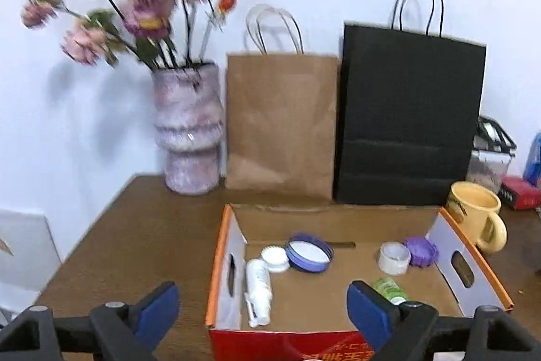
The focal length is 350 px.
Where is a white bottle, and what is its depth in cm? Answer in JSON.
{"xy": [256, 272], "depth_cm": 43.5}
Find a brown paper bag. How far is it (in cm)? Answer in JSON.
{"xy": [280, 97], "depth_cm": 61.9}
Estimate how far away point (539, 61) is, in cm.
56.2
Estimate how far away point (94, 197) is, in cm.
83.7
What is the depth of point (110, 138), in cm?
75.4
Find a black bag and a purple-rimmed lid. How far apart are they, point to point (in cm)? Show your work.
Black bag: at (408, 106), depth ≈ 55.3 cm
Purple-rimmed lid: at (309, 252), depth ≈ 49.7 cm
Offset across the image ≈ 29.9 cm
Depth offset = 55.3 − 49.7 = 5.6 cm
Distance = √(offset across the image² + depth offset²) = √(29.9² + 5.6²) = 30.4 cm
